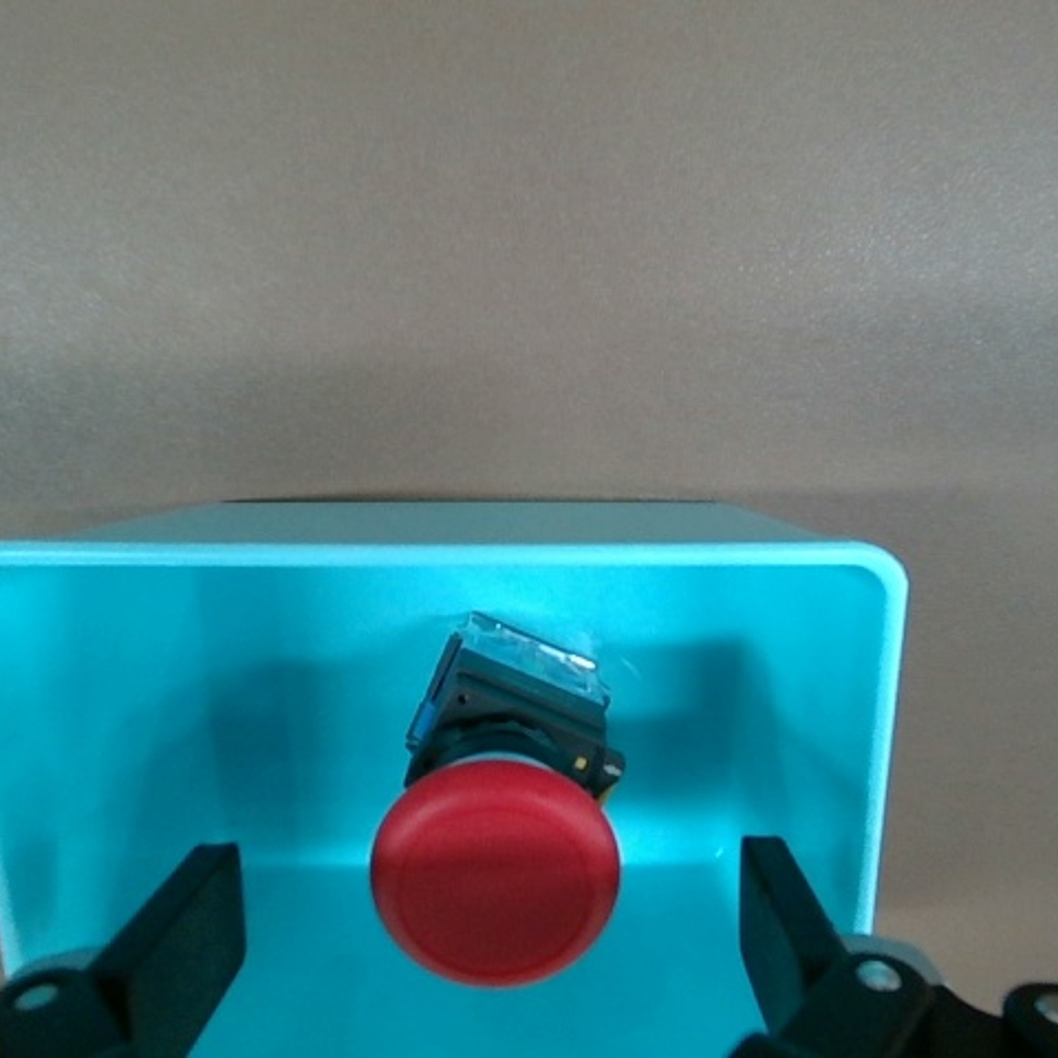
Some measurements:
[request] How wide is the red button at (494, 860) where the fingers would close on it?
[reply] Best guess: 3.7 centimeters.
